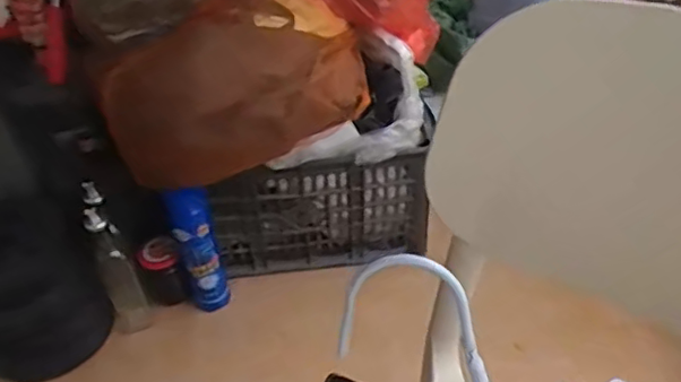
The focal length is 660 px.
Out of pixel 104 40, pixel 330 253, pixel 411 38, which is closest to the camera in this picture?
pixel 104 40

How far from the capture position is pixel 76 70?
2.945ft

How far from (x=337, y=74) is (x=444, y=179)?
441mm

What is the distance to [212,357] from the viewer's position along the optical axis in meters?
1.029

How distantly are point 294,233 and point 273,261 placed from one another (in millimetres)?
69

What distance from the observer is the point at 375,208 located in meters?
1.072

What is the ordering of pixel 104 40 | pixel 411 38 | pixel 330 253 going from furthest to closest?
pixel 330 253, pixel 411 38, pixel 104 40

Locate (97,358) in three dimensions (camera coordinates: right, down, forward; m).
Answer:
(-0.376, 0.260, 1.027)

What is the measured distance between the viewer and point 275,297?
1.067 m

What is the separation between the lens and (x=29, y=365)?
0.993 meters

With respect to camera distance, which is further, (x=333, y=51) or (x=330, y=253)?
(x=330, y=253)

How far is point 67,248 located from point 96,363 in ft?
0.651

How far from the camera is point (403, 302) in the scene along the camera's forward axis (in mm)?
1094

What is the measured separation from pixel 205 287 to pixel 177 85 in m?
0.376

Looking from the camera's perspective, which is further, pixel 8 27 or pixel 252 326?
pixel 252 326

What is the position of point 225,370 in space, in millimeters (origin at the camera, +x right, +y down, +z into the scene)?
(-176, 275, 1017)

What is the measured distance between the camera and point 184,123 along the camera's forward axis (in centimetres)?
80.5

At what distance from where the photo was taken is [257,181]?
985 mm

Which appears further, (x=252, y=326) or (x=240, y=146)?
(x=252, y=326)

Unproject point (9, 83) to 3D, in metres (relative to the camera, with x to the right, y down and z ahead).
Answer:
(-0.447, -0.146, 0.895)

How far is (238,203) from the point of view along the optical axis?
1.017m

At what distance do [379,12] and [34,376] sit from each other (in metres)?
0.745

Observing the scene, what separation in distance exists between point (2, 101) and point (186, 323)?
43.0 cm
